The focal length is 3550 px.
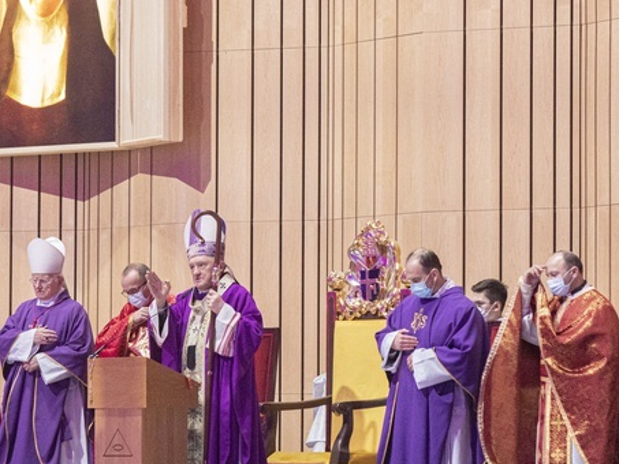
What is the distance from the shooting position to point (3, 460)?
19542 mm

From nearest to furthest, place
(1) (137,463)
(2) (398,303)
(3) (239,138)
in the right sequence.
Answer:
(1) (137,463) < (2) (398,303) < (3) (239,138)

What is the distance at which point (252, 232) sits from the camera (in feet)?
76.6

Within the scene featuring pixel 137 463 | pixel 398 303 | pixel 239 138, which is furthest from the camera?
pixel 239 138

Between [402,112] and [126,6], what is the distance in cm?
231

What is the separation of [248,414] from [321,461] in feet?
3.07

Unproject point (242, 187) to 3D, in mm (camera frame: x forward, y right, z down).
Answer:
(23484, -443, -294)

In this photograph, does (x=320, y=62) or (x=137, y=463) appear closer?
(x=137, y=463)

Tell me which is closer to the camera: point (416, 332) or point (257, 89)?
point (416, 332)

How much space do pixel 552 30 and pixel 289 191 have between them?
250 centimetres

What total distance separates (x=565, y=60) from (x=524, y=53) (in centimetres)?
31

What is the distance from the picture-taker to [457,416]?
1769 cm

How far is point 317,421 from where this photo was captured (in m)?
21.7

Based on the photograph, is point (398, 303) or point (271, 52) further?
point (271, 52)

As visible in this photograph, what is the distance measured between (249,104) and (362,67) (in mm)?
951

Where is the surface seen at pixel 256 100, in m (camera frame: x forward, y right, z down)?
(23.56, -0.35, -0.88)

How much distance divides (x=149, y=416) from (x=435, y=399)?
68.3 inches

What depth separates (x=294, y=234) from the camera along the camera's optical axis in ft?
76.2

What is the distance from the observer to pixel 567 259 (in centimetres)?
1747

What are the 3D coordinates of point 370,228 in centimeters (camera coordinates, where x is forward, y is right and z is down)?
(2039, 35, -2)

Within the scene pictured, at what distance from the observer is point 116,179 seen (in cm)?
2414

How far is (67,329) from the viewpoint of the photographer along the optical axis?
64.8 feet

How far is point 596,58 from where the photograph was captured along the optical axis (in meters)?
21.4
